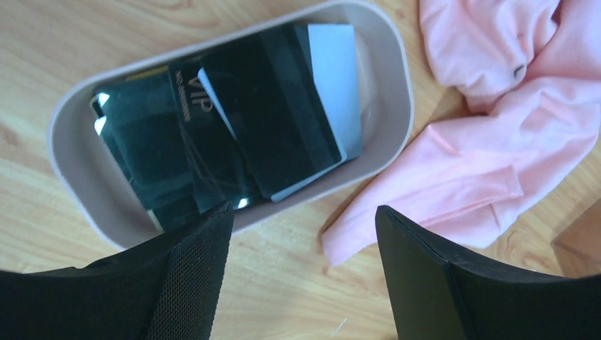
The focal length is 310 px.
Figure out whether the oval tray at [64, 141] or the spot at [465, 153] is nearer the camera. The oval tray at [64, 141]
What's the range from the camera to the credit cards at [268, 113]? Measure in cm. ~17.2 cm
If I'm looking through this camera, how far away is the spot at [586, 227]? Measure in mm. ~325 mm
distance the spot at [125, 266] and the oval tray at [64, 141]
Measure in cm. ~10.8 cm
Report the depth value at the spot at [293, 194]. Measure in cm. ~19.1 cm
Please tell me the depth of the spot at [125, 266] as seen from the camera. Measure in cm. ~7.4 cm
